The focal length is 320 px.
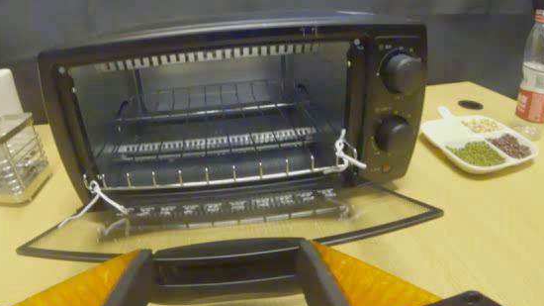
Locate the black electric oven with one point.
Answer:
(233, 102)

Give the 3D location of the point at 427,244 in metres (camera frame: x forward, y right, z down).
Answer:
(0.266, 0.150, 0.102)

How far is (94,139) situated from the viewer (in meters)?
0.289

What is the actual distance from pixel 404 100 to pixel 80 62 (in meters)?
0.297

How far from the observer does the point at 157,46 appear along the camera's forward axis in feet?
0.707

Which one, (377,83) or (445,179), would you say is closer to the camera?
(377,83)

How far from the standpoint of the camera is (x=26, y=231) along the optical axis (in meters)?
0.281

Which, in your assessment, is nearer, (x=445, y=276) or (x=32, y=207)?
(x=445, y=276)

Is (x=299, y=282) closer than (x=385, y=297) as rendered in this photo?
No

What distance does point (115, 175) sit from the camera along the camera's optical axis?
0.321 meters

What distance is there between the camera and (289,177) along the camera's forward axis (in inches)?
13.40

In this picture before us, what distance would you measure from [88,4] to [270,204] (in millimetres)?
555

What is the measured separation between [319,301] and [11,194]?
1.341 ft

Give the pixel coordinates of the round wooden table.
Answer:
(522, 231)

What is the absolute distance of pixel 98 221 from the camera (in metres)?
0.310

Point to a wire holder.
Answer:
(7, 157)

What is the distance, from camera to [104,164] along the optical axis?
308 millimetres

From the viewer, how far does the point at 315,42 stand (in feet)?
0.795

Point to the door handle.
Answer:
[226, 267]

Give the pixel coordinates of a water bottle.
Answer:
[536, 76]

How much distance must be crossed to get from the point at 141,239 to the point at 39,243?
0.125m

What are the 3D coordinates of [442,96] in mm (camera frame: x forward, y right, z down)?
(627, 387, -124)

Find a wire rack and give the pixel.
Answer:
[215,141]
